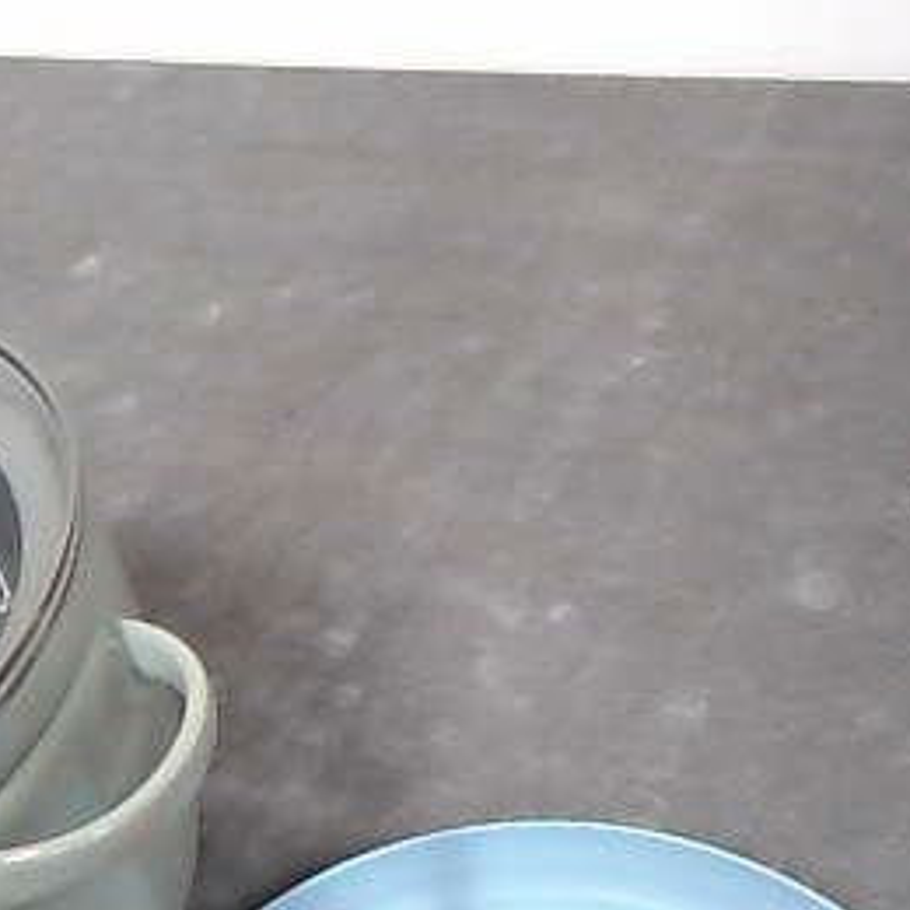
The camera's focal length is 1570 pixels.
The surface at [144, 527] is 0 inches above the work surface.
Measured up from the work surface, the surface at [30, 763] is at 5 inches.
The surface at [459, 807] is 0 inches above the work surface.
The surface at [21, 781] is 5 inches above the work surface.
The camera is 13 inches above the work surface.
